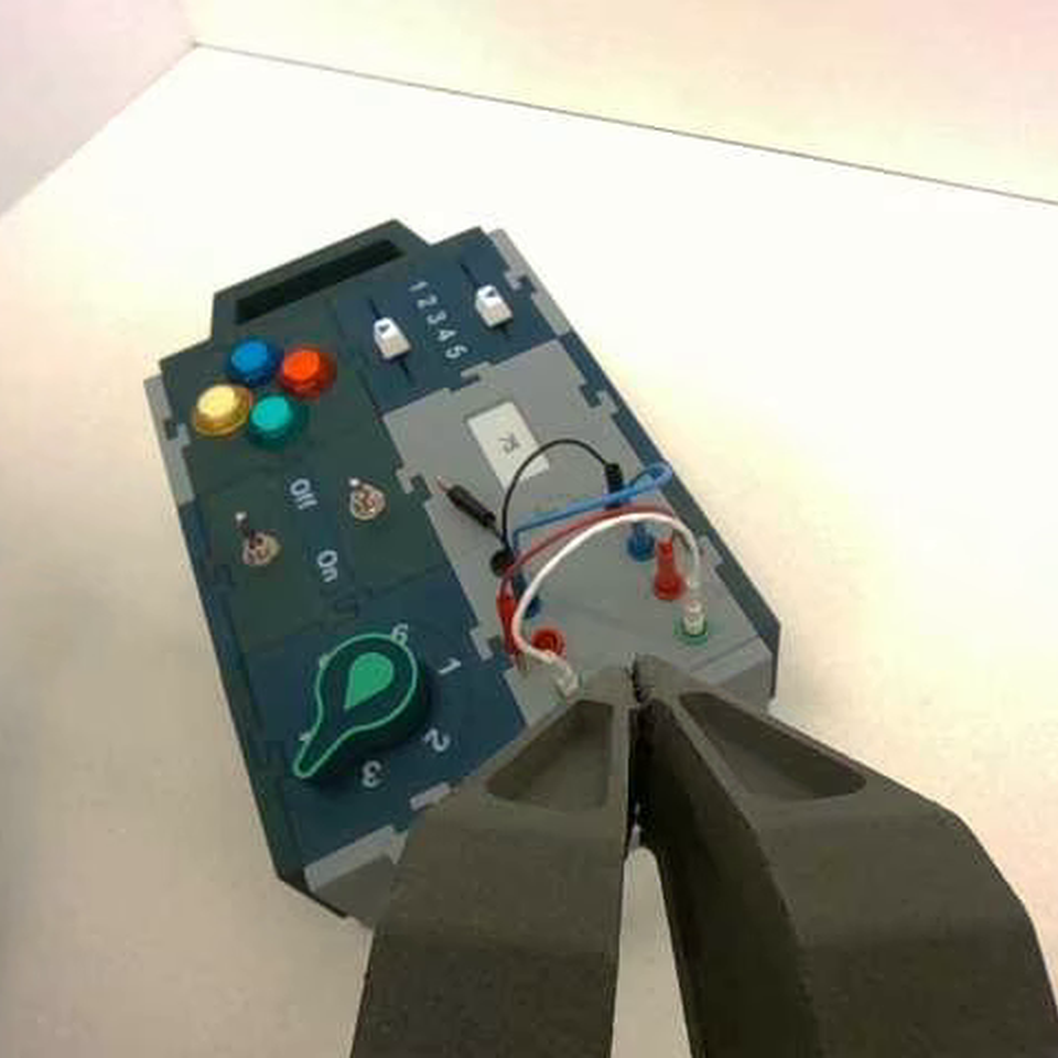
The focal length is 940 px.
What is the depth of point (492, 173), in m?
0.687
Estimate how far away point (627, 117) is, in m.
0.684
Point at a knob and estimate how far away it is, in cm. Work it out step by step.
Position in the image: (362, 708)
Opposite edges: (306, 726), (425, 663)
Size in pixels = sqrt((425 - 306)^2 + (726 - 663)^2) = 135 px
True size ≈ 5.1 cm
Depth = focal length * true size / size in pixels = 940 * 5.1 / 135 = 35.5 cm
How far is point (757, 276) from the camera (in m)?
0.590
